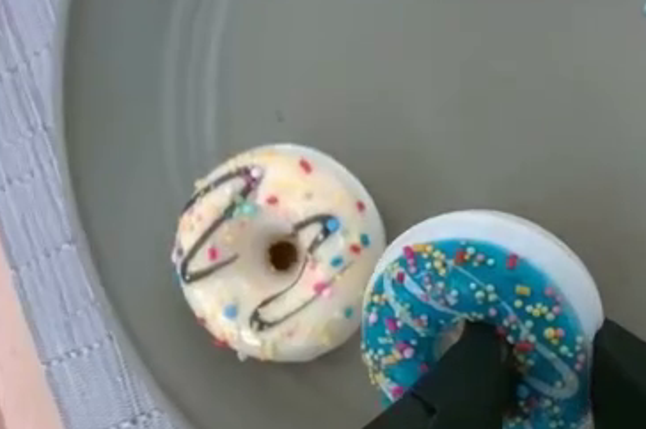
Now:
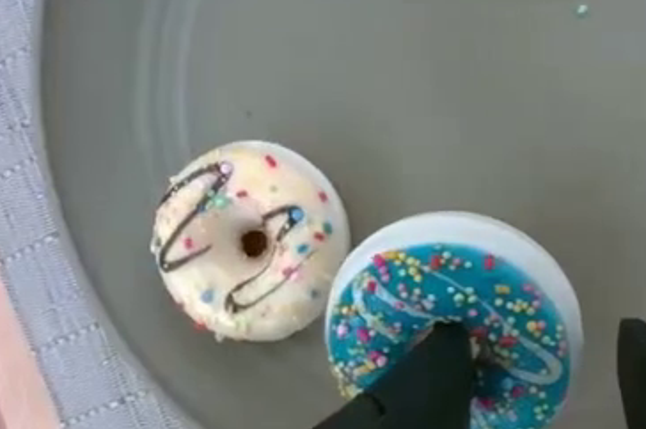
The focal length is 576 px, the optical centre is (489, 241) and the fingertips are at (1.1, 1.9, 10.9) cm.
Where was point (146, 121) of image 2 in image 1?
[172, 123]
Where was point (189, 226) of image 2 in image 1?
[214, 234]
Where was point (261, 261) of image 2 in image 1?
[291, 275]
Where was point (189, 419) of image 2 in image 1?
out of view
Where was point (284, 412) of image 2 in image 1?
out of view
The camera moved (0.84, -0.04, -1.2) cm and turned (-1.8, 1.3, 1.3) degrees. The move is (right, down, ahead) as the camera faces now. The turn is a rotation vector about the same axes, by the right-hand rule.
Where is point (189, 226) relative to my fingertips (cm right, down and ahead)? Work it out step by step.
Match in image 1: (214, 234)
Lens distortion: small
Without the rotation = (214, 234) rotated by (1.8, -1.3, -1.3) degrees = (197, 222)
Shift in x = 197 − 189 = 8 px, too small to triangulate
Estimated depth ≈ 13.8 cm
Right of the camera = (x − centre x) × depth ÷ focal length = (189 − 489) × 13.8 ÷ 576 = -7.2 cm
Down from the camera = (y − centre y) × depth ÷ focal length = (226 − 241) × 13.8 ÷ 576 = -0.4 cm
From the fingertips = (right, down, depth) − fingertips = (-7.2, -0.4, 13.8) − (1.1, 1.9, 10.9) = (-8.3, -2.3, 2.9) cm
If I closed now, would that point be between the fingertips? no
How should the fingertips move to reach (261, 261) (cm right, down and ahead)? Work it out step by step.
Match in image 1: (291, 275)
Lens distortion: small
Without the rotation = (291, 275) rotated by (1.8, -1.3, -1.3) degrees = (277, 262)
Shift in x = 277 − 261 = 16 px
Pixels from centre = 277 − 489 = -212 px
Depth = (focal length × move right − pixels from centre × move ahead) ÷ shift = (576 × 0.84 − (-212) × (-1.2)) ÷ 16 = (483.84 − 254.4) ÷ 16 = 229.44 ÷ 16 = 14.3 cm
Right of the camera = (x − centre x) × depth ÷ focal length = (261 − 489) × 14.3 ÷ 576 = -5.7 cm
Down from the camera = (y − centre y) × depth ÷ focal length = (261 − 241) × 14.3 ÷ 576 = 0.5 cm
From the fingertips = (right, down, depth) − fingertips = (-5.7, 0.5, 14.3) − (1.1, 1.9, 10.9) = (-6.8, -1.4, 3.4) cm
If I closed now, would that point be between the fingertips? no
